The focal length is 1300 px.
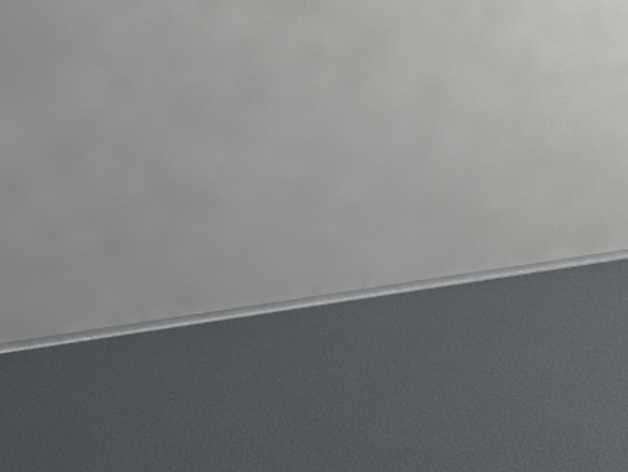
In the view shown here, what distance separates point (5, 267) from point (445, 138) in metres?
1.79

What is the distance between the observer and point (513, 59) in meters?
5.11

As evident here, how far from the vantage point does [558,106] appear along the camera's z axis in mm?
5229

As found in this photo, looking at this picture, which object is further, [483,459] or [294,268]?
[294,268]

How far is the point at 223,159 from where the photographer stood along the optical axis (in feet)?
16.6

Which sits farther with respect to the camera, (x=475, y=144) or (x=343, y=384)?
(x=475, y=144)

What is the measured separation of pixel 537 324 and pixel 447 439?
0.87 metres

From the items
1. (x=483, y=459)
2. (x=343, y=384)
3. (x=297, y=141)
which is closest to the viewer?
(x=483, y=459)

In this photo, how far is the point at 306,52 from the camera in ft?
16.2

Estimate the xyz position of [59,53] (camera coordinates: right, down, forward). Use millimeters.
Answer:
(-910, -651, 4789)

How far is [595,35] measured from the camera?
202 inches

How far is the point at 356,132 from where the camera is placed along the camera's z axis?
5118 millimetres

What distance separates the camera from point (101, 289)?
5.19m

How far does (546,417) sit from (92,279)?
1872mm

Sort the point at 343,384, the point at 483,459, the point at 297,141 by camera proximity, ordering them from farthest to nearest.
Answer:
the point at 297,141
the point at 343,384
the point at 483,459

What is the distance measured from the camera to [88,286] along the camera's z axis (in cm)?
518

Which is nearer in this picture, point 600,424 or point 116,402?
point 600,424

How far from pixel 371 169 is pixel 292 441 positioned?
1255mm

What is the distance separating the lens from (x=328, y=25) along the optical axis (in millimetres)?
4925

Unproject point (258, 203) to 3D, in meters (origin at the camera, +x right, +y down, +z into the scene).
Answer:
(-0.22, -0.13, 5.16)

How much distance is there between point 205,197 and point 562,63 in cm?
151

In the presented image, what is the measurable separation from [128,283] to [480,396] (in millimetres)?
1501

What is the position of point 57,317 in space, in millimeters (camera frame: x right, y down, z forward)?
(-1007, 323, 5206)
